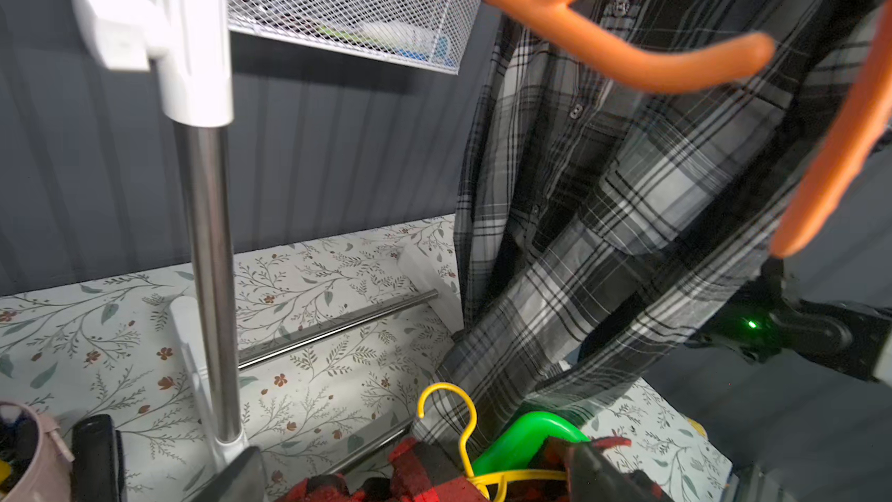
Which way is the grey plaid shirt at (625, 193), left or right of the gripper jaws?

Right

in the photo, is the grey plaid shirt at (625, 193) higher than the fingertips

Yes

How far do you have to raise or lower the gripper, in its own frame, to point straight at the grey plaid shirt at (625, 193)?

Up 0.9 centimetres

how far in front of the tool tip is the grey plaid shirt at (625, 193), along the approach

20.3 centimetres

